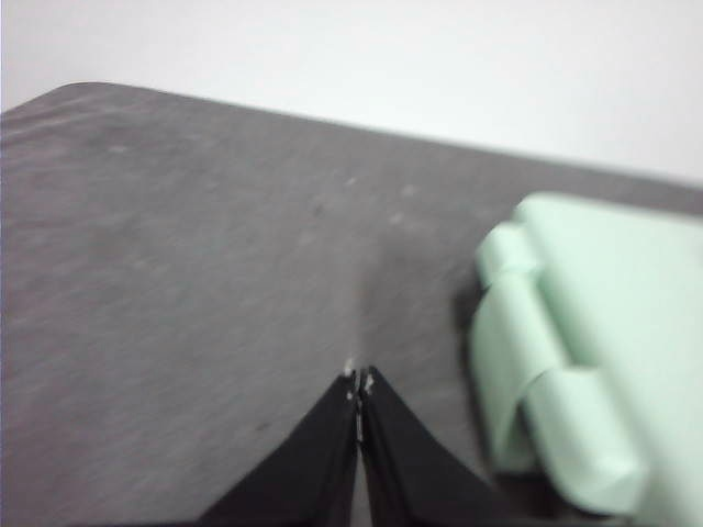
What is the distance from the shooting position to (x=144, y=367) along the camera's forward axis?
273 millimetres

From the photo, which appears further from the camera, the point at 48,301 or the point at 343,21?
the point at 343,21

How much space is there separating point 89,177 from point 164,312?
0.201 m

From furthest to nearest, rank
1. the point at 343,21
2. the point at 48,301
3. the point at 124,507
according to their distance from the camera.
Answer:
the point at 343,21 > the point at 48,301 > the point at 124,507

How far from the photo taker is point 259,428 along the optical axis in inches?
10.00

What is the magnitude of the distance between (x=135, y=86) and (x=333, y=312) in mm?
502

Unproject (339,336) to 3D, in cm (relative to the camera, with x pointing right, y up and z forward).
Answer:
(-1.3, -4.7, 32.4)

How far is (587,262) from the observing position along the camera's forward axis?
0.892 ft

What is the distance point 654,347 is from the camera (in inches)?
8.46

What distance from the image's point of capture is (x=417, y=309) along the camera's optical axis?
0.364 metres

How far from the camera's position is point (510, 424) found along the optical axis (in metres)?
0.232

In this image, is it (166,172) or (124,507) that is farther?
(166,172)

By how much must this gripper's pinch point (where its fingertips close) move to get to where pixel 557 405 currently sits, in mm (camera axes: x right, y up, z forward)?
(76, -25, 72)

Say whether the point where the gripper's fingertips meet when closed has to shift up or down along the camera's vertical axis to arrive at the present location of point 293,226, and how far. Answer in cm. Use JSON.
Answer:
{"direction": "up", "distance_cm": 6.2}

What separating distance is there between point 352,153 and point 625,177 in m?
0.413

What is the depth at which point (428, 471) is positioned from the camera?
7.6cm

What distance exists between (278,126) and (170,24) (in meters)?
0.178

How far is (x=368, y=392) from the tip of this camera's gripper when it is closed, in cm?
1.9

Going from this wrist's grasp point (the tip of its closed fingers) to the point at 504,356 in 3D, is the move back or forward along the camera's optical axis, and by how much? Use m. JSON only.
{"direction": "forward", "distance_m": 0.121}

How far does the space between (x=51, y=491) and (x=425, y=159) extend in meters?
0.533

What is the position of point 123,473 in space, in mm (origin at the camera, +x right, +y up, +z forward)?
(-104, -93, 222)

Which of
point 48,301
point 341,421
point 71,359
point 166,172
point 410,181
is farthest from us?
point 410,181

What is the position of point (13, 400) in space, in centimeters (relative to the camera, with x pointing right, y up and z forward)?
(-16.7, -6.6, 24.2)

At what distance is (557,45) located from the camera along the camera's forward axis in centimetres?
63.3

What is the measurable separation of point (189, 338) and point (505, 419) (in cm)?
18.3

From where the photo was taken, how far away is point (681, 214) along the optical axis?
25.07 inches

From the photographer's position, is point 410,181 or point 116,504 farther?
point 410,181
